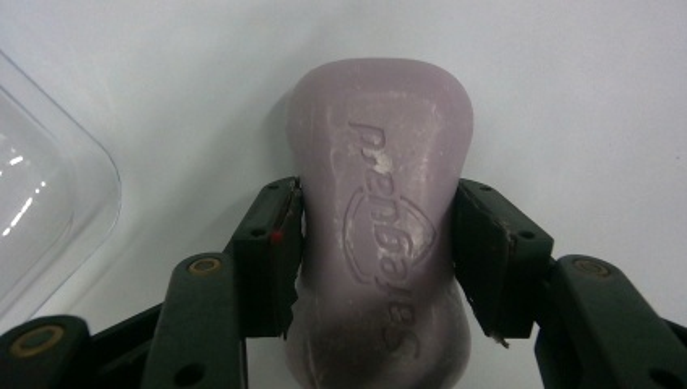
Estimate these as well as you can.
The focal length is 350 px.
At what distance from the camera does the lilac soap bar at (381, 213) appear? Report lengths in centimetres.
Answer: 8.1cm
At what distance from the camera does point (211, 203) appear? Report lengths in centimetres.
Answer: 11.8cm
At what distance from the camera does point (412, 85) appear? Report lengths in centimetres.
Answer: 8.5cm
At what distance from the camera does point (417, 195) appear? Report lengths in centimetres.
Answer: 8.2cm
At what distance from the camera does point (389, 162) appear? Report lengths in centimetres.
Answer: 8.2cm
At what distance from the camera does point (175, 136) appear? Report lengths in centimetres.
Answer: 11.8cm
